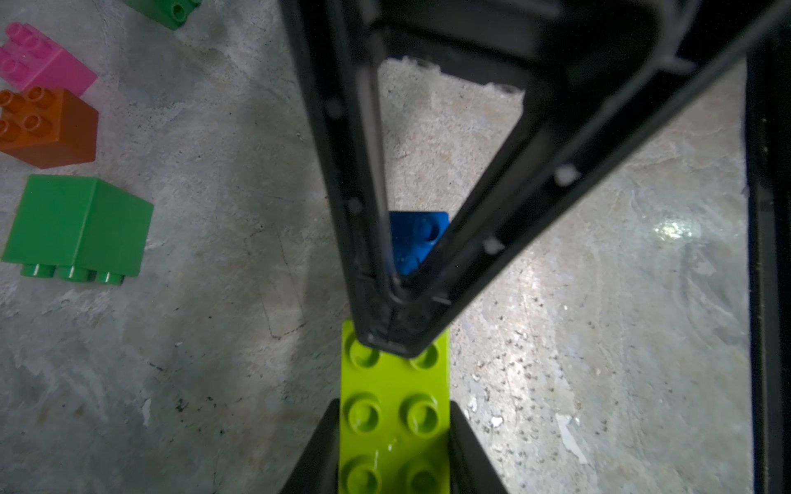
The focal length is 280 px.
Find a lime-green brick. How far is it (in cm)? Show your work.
Pixel: (394, 390)
Endpoints: (340, 407), (449, 407)
Apparent size = 449 - 340 = 109 px
Actual size: about 3.1 cm
Distance from the camera = focal length * actual size / apparent size = 280 * 3.1 / 109 = 8.0 cm
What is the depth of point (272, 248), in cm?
15.2
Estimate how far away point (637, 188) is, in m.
0.152
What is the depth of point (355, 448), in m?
0.077
